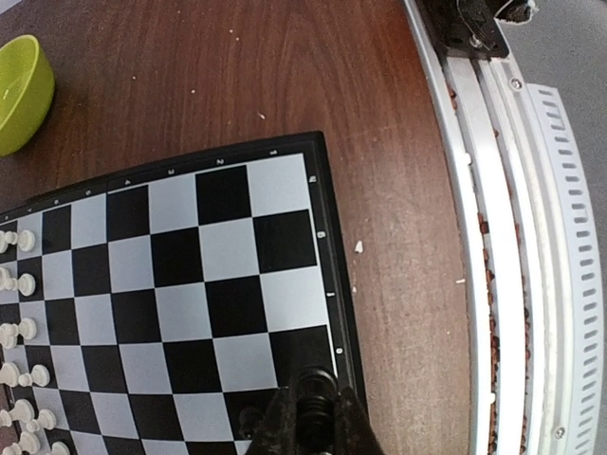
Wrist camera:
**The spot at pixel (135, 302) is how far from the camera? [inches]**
6.5 inches

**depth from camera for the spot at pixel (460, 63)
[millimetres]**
207 millimetres

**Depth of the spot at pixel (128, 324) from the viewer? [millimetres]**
164 millimetres

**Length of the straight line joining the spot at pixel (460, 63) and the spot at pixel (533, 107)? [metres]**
0.070 metres

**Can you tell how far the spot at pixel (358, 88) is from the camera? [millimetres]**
204 millimetres

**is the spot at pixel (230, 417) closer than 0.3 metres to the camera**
yes

